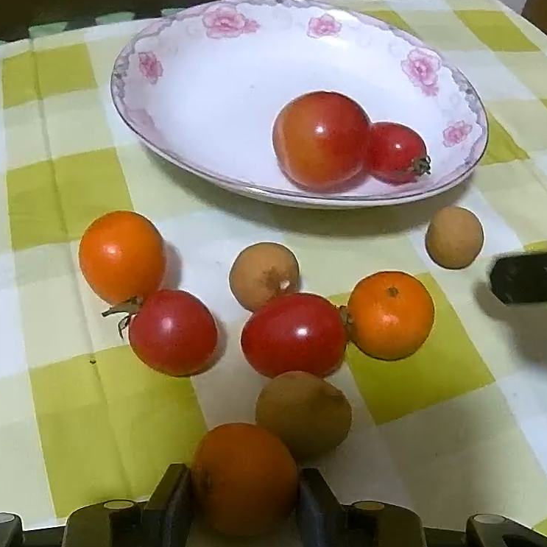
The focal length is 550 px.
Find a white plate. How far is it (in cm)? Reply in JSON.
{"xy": [202, 81], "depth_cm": 26.4}
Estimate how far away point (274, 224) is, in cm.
22.9
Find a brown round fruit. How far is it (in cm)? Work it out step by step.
Location: (304, 410)
Edges: (270, 381), (339, 444)
Size in pixels = √((339 - 270)² + (444 - 381)²) = 93 px
True size ≈ 2.9 cm
Depth = focal length · true size / size in pixels = 550 · 2.9 / 93 = 17.2 cm
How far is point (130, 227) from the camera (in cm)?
18.2
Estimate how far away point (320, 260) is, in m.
0.22
